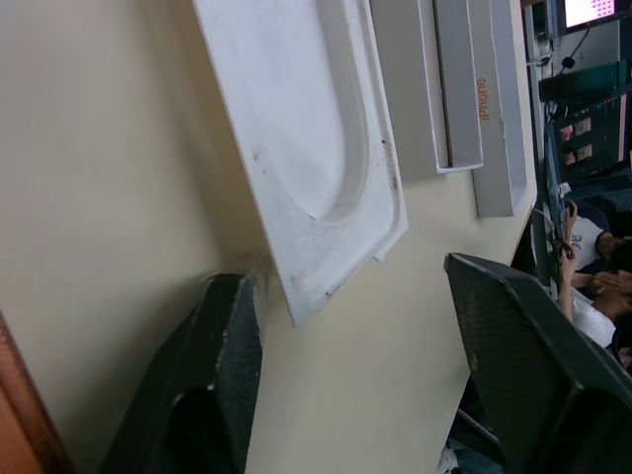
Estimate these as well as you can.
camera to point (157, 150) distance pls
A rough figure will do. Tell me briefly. Point (157, 150) sits about 3 in away.
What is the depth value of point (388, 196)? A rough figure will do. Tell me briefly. Around 6 in.
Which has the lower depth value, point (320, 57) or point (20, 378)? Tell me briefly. Point (20, 378), it seems.
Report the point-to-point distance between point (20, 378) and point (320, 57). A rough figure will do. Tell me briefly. Close to 5 in.
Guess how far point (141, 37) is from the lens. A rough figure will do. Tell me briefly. About 3 in from the camera.
